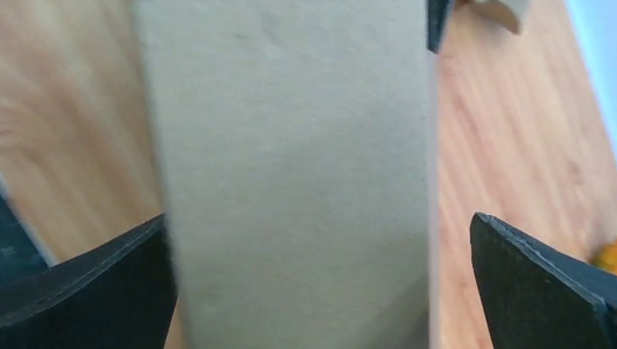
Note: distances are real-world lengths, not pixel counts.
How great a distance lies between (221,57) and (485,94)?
1.499 ft

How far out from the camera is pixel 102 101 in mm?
256

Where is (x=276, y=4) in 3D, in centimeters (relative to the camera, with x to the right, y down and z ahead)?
(-0.6, -3.2, 9.2)

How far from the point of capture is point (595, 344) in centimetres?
5.4

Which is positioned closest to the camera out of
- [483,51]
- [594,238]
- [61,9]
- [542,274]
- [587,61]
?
[542,274]

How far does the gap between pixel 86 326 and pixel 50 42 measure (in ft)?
0.703

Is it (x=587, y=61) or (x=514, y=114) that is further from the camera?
(x=587, y=61)

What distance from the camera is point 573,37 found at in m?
0.670

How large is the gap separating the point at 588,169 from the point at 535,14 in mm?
221

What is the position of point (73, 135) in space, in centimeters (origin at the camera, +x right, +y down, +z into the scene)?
(-11.4, -1.9, 24.5)

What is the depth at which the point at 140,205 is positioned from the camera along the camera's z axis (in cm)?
26.2

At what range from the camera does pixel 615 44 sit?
0.682 meters

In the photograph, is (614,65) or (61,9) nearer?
(61,9)

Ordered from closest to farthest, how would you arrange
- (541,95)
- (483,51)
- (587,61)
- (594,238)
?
1. (483,51)
2. (541,95)
3. (594,238)
4. (587,61)

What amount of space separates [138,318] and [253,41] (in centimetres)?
5.2

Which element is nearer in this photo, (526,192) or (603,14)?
(526,192)

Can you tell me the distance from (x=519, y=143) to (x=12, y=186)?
0.475 metres

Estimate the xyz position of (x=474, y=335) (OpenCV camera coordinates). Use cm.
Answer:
(3.5, 3.4, 10.2)

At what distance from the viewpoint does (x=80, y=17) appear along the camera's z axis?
0.831ft

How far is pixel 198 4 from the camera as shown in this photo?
8.7 centimetres

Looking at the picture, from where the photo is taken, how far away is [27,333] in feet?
0.211

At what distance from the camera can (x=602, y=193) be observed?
0.672m

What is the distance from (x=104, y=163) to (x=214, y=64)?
0.185 m
